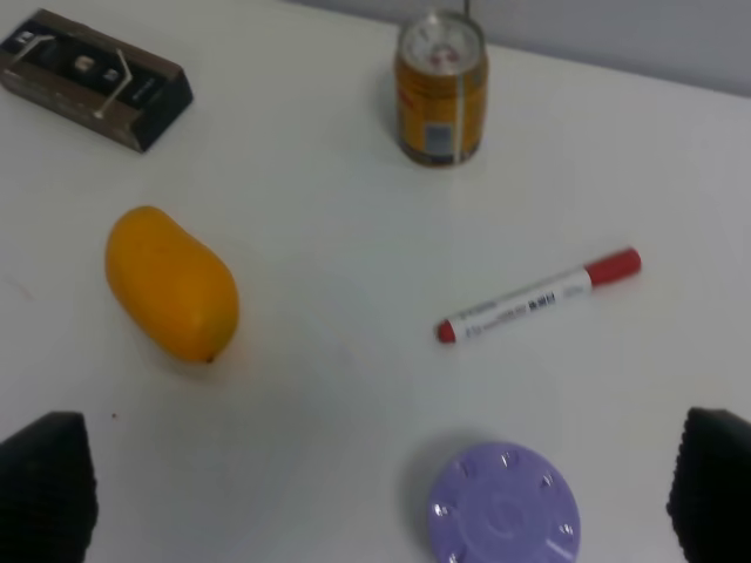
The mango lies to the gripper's left.
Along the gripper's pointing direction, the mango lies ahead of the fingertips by 0.285 m.
